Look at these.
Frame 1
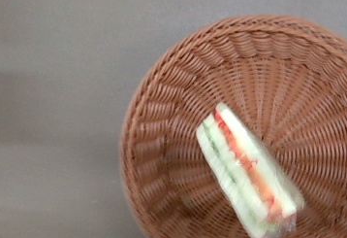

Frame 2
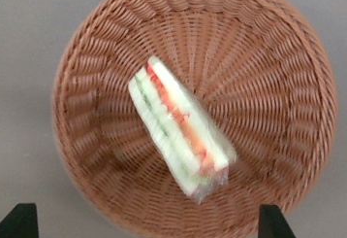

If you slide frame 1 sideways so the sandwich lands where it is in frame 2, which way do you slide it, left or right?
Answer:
Left
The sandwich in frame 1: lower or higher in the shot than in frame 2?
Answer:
Lower
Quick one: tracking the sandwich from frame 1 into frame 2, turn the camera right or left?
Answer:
Left
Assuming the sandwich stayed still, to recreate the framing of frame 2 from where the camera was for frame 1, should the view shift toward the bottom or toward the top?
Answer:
Toward the bottom
